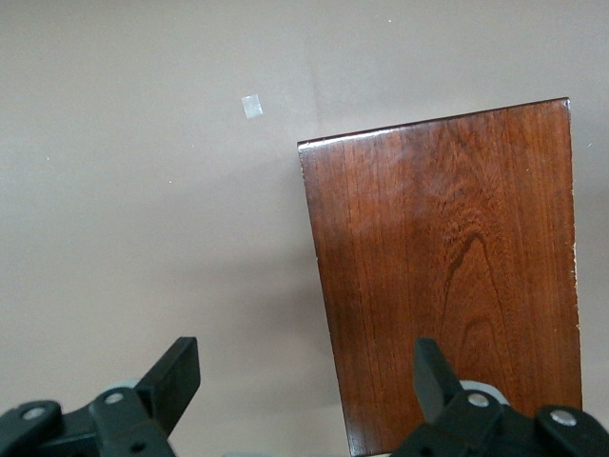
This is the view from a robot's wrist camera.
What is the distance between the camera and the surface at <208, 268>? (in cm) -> 58.0 cm
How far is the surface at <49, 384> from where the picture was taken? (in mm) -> 612 mm
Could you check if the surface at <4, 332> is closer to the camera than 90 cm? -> yes
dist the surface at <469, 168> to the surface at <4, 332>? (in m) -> 0.729 m
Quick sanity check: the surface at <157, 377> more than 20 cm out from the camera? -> no
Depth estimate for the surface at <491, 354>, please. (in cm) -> 38.2 cm
